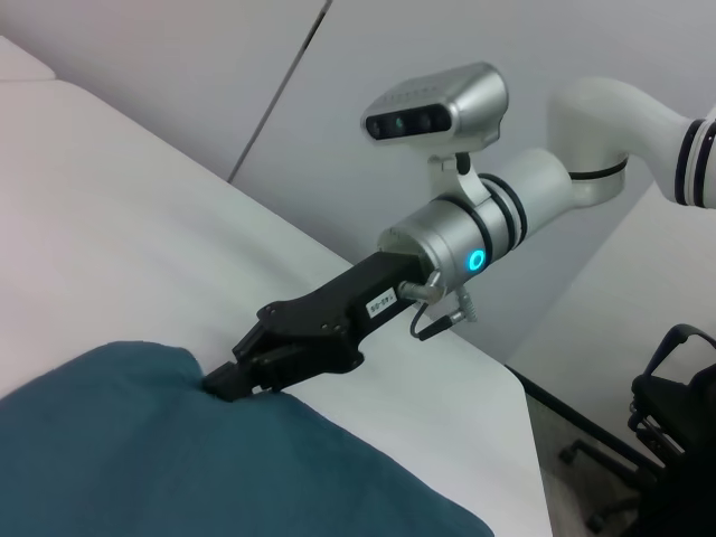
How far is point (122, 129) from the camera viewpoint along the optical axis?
702 mm

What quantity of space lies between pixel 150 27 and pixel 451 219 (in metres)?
0.47

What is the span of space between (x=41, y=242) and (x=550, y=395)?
2.63 m

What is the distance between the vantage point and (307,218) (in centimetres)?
77.1

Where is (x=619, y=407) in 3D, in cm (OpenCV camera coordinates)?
(108.7, 54.6, 278.3)

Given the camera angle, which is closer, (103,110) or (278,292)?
(278,292)

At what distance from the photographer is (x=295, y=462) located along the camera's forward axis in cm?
35.7

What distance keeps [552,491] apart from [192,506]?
7.263 feet

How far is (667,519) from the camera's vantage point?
1.91 metres

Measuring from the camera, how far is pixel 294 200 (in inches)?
30.21

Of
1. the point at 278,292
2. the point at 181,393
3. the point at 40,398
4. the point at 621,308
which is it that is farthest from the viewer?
the point at 621,308

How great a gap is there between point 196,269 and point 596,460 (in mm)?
2415

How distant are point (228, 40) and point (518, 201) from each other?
41.1cm

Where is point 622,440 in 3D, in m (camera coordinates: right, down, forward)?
(1.107, 0.682, 2.801)

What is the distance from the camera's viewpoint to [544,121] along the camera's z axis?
691 mm

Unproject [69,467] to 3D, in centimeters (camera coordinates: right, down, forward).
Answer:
(-12.0, 8.3, 29.3)

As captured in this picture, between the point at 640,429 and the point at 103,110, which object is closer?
the point at 103,110

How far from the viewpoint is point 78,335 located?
0.39m

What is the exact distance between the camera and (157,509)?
0.30 metres

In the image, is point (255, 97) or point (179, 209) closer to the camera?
point (179, 209)

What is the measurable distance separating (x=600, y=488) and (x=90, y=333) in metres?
2.51

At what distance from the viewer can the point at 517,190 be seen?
459 mm

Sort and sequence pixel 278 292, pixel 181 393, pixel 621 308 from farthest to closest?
1. pixel 621 308
2. pixel 278 292
3. pixel 181 393
